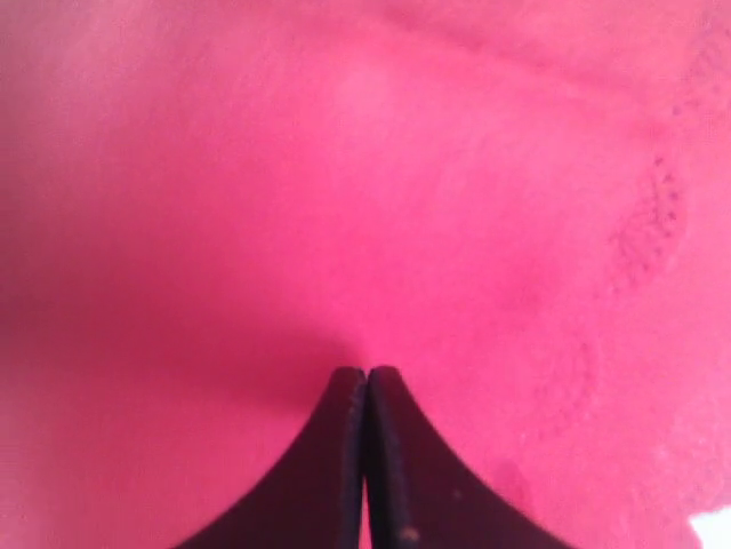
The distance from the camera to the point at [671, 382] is 12 centimetres.
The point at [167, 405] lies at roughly 13 centimetres from the camera.
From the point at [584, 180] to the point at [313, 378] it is 7 centimetres.
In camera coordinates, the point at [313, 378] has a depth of 13 centimetres.
